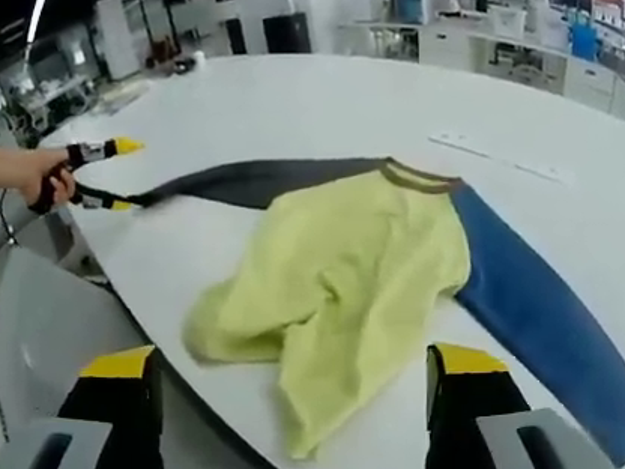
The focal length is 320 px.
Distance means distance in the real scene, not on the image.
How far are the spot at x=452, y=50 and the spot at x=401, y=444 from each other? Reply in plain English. It comes to 247.9 cm.
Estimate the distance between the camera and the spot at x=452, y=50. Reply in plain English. Looks like 191.0 cm.
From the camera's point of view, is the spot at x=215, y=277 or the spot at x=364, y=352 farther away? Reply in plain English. The spot at x=215, y=277 lies farther out.
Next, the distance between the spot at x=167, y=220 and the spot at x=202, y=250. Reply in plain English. roughly 11.3 cm
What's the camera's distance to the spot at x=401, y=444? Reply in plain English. 21.7 cm from the camera.
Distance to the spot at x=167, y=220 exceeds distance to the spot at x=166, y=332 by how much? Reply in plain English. Just about 15.7 cm.
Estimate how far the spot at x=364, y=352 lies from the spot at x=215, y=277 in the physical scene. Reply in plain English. That's roughly 20.5 cm.
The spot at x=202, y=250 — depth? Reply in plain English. It's 42.0 cm away.
